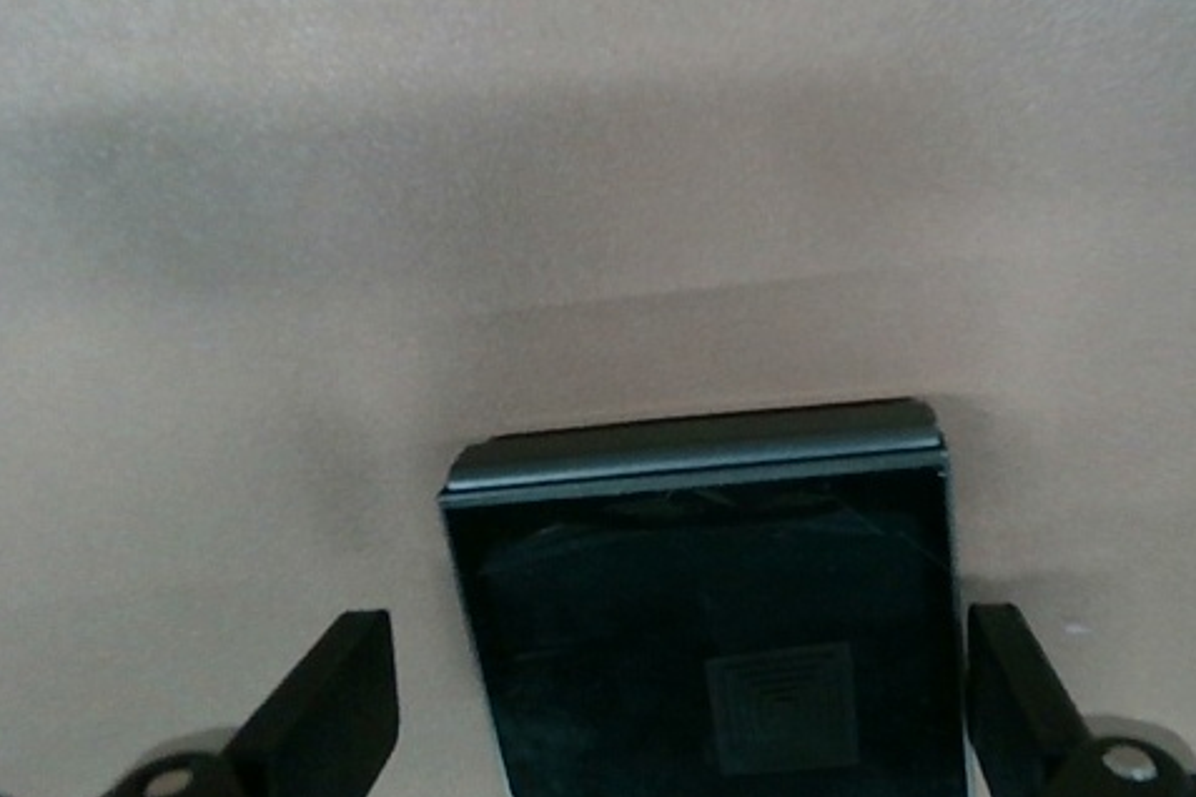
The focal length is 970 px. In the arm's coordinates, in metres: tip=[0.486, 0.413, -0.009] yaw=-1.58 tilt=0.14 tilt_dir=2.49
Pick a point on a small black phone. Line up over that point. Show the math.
Small black phone: pixel (718, 645)
Going straight down, the gripper lands at: (681, 625)
Gap right in the image: about 0.009 m
Gap up in the image: about 0.011 m, ignoring height (the point only appears below the landing spot because of the viewpoint)
Image right, in the arm's axes = (cos(yaw), sin(yaw)) = (cos(-1.58), sin(-1.58)) = (-0.009, -1.000)
Image up, in the arm's axes = (-sin(yaw), cos(yaw)) = (1.000, -0.009)
Move = gap right * image right + gap up * image up = 0.009 * (-0.009, -1.000) + 0.011 * (1.000, -0.009) = (0.011, -0.009) m
Target = tip + move = (0.486, 0.413) + (0.011, -0.009) = (0.497, 0.404) m
Length of the move = sqrt(0.011^2 + (-0.009)^2) = 0.014 m
Lined up to begin with (within 0.02 m)? 0.014 < 0.02, so yes
